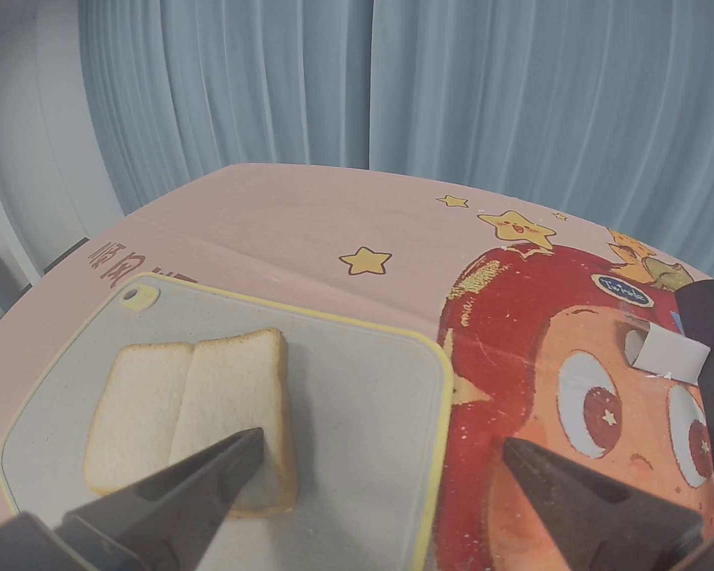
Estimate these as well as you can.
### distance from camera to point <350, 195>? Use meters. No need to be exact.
0.30 m

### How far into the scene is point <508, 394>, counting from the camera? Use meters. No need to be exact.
0.10 m

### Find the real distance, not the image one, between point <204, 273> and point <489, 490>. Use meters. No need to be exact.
0.22 m

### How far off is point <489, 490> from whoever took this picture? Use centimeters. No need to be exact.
7 cm

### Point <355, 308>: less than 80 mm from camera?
No

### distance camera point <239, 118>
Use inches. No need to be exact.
41 in

